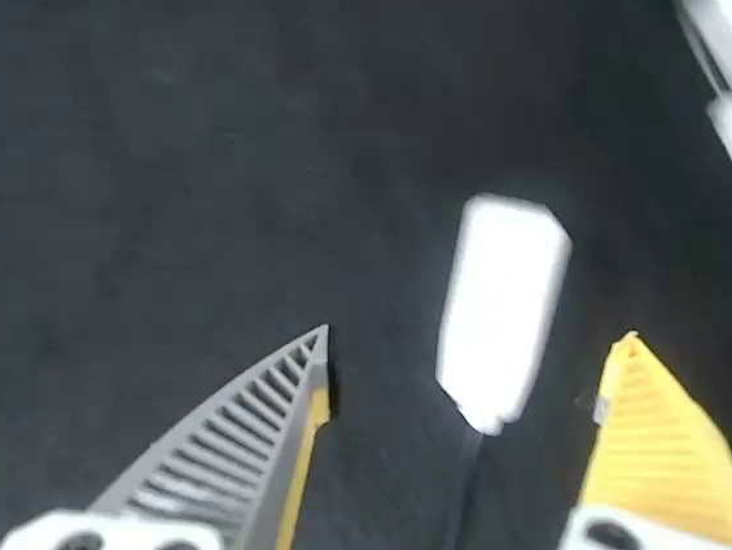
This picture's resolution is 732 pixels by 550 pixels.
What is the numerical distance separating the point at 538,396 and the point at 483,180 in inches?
2.51

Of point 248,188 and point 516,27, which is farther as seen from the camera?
point 248,188

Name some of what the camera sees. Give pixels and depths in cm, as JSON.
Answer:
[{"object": "blurry white block", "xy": [504, 293], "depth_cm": 17.0}]

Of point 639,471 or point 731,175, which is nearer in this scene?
point 639,471

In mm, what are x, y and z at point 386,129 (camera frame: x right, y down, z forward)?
(6, -43, 174)

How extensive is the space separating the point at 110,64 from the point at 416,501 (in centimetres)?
16.9

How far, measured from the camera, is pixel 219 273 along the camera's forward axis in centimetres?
18.9

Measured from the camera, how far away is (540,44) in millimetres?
163

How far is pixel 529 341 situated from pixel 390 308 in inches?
1.62

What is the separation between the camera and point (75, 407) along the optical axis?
8.03 inches

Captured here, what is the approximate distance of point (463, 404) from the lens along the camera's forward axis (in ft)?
0.575

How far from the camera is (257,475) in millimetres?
91

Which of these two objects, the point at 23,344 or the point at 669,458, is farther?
the point at 23,344

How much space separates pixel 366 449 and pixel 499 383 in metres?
0.046

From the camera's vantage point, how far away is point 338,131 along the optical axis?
17.7 cm

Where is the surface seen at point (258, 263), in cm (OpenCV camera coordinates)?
(-3.4, -0.3, 18.6)

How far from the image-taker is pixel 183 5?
18.3 cm

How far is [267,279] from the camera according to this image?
0.609 feet
